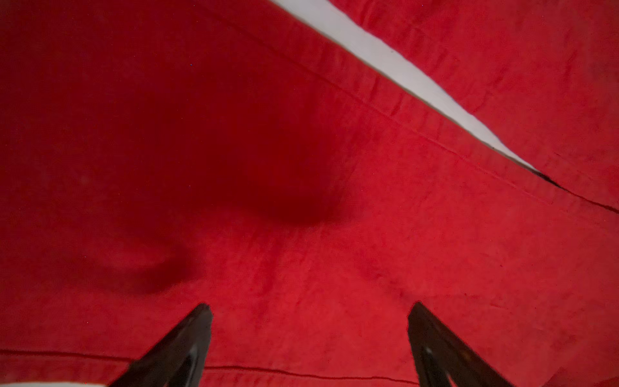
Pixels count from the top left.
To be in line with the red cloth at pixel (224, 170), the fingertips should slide 4 cm to the left.
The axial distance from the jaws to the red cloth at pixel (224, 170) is 4 cm.
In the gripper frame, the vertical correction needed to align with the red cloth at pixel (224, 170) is 5 cm up.
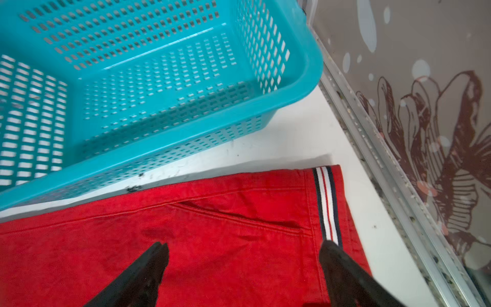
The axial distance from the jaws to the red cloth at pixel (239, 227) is 7 cm.
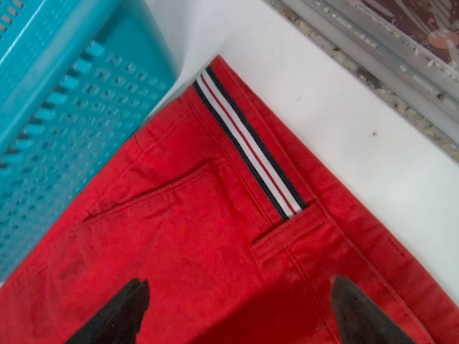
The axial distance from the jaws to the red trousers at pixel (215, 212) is 7 cm.
